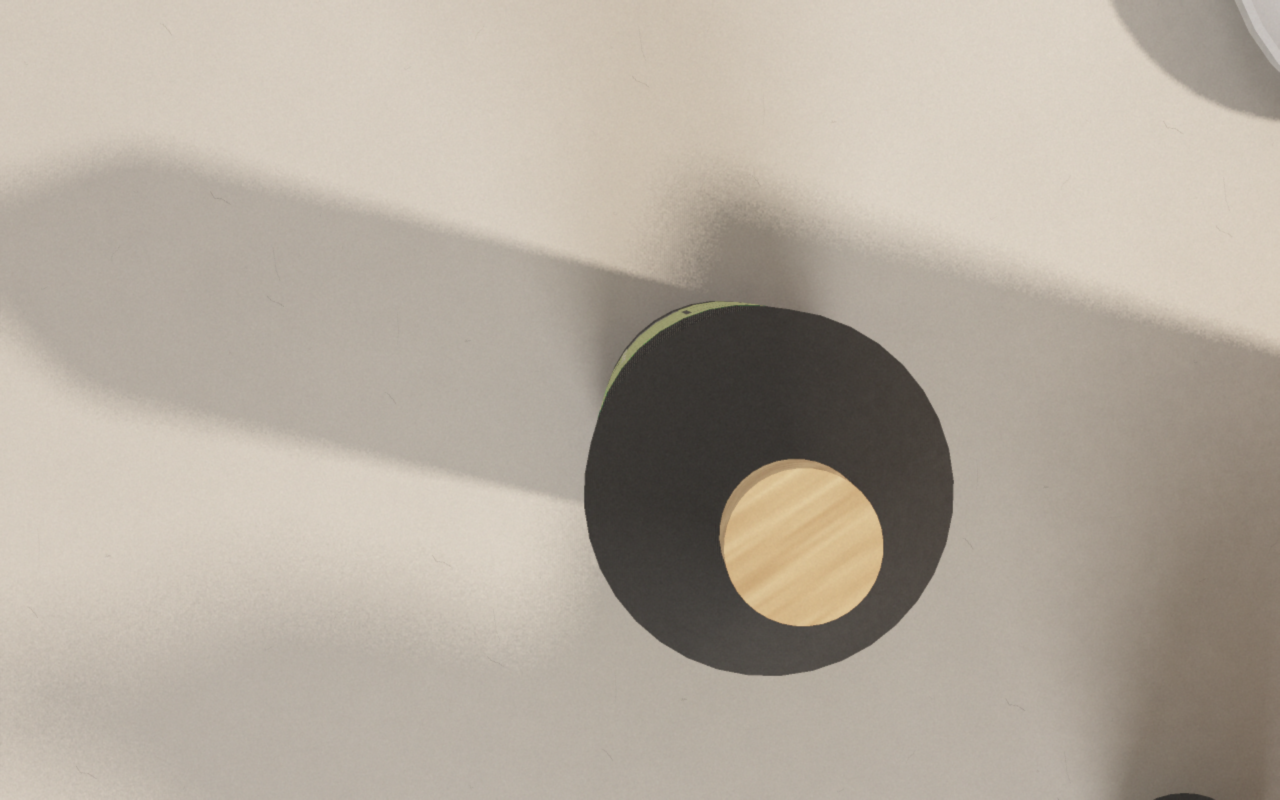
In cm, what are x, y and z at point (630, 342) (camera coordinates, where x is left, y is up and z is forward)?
(0.4, 2.2, 60.5)

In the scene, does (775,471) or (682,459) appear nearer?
(775,471)

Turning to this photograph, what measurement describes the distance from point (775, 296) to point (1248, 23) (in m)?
0.193

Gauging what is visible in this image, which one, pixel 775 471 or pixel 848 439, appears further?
pixel 848 439

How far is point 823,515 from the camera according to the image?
29.9 centimetres

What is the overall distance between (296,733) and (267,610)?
49 mm

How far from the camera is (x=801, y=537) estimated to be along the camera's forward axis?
0.982 ft

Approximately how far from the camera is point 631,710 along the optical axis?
2.027 feet

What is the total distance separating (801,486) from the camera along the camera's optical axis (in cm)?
29.9

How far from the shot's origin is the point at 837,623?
0.349 metres

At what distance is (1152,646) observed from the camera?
0.617m

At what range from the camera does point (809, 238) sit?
0.605 meters

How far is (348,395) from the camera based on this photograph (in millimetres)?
609

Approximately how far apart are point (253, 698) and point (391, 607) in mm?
65

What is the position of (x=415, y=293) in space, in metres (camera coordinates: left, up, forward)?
(0.085, 0.041, 0.606)

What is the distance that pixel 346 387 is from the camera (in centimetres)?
60.9

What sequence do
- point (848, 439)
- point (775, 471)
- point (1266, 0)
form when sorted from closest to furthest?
point (775, 471) → point (848, 439) → point (1266, 0)

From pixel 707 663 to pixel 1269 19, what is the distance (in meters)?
0.359

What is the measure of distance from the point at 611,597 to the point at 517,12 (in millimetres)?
225

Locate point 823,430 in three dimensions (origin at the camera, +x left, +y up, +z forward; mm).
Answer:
(-38, -6, 333)

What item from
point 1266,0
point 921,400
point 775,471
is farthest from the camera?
point 1266,0

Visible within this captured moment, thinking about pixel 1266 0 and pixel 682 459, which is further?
pixel 1266 0

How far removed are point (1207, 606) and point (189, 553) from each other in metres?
0.393
